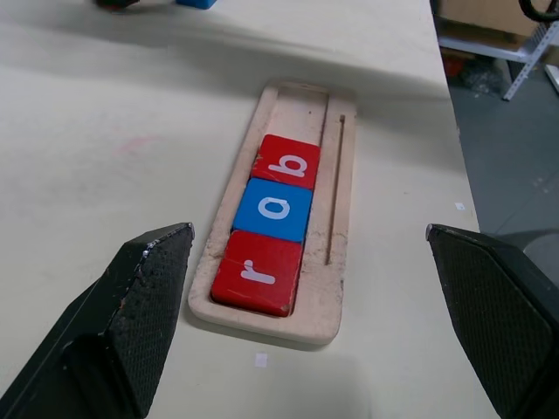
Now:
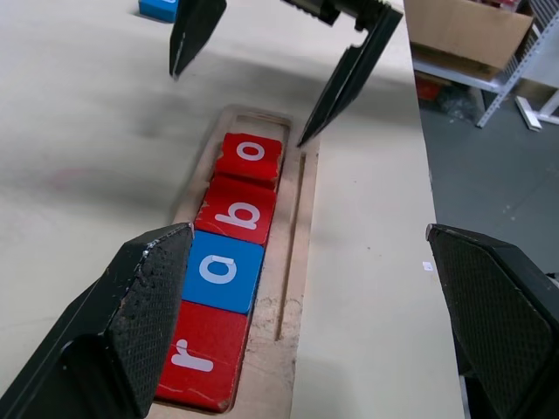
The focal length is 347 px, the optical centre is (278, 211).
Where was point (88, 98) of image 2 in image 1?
[140, 77]
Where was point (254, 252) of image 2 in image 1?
[304, 195]
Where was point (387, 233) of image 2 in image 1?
[418, 182]
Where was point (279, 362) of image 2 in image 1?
[331, 281]
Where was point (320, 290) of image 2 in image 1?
[361, 229]
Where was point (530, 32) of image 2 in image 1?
out of view
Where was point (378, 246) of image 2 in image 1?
[410, 193]
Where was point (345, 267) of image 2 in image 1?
[381, 211]
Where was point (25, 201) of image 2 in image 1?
[101, 164]
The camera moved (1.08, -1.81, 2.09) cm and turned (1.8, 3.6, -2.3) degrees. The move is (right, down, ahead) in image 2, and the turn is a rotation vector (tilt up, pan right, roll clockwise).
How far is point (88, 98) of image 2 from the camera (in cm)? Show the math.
Match in image 1: (140, 77)
Lens distortion: small
With the camera's turn undone = (140, 77) rotated by (-1.8, -3.6, 2.3) degrees = (121, 80)
Disparity in x = 121 - 88 = 33 px
Pixels from centre = 121 - 278 = -157 px
Depth = (focal length * move right - pixels from centre * move ahead) / disparity = (347 * 1.08 - (-157) * 2.09) / 33 = (374.76 - (-328.13)) / 33 = 702.89 / 33 = 21.3 cm
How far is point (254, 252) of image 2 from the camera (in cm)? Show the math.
Match in image 1: (304, 195)
Lens distortion: small
With the camera's turn undone = (304, 195) rotated by (-1.8, -3.6, 2.3) degrees = (283, 207)
Disparity in y = 207 - 252 = -45 px
Pixels from centre = 207 - 211 = -4 px
Depth = (focal length * move down - pixels from centre * move ahead) / disparity = (347 * (-1.81) - (-4) * 2.09) / (-45) = (-628.07 - (-8.36)) / (-45) = -619.71 / (-45) = 13.8 cm
